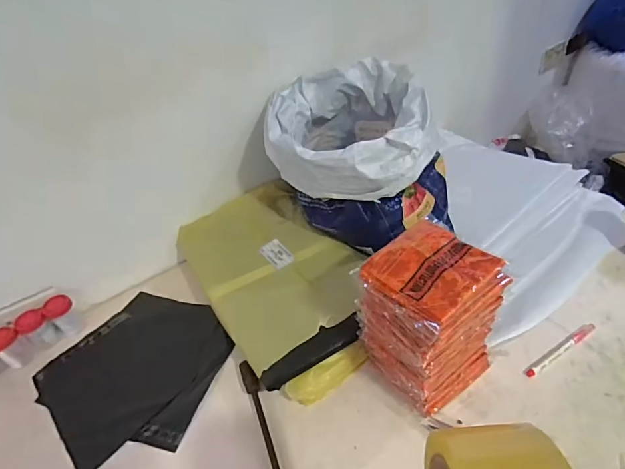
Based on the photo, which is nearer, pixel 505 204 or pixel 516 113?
pixel 505 204

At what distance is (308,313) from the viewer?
0.671m

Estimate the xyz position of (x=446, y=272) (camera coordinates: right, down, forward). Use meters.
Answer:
(0.157, 0.045, 0.480)

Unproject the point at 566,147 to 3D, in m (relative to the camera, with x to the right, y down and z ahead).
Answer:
(0.799, -0.273, 1.260)

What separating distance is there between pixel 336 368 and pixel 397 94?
0.482 metres

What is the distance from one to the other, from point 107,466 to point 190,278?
0.350 meters

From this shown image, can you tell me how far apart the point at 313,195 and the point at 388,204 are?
0.411ft

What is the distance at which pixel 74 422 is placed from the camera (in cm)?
66.3

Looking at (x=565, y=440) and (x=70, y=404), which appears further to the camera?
(x=70, y=404)

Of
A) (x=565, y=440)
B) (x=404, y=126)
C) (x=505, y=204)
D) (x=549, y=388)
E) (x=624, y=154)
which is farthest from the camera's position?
(x=624, y=154)

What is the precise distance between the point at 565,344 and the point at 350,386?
332mm

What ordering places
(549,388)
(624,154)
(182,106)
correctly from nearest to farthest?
(549,388) < (182,106) < (624,154)

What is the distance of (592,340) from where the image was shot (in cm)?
60.7

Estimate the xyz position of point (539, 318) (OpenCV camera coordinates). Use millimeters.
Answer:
(368, 135, 653)

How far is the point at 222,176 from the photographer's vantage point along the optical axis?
0.870 metres

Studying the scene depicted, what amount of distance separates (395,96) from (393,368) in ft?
1.547

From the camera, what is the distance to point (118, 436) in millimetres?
630

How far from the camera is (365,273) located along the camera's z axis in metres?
0.510

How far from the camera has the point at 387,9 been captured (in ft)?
3.506

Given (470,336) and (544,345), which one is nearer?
(470,336)

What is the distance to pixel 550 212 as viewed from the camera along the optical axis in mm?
832

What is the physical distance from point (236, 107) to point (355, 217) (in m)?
0.314

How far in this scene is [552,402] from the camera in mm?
554
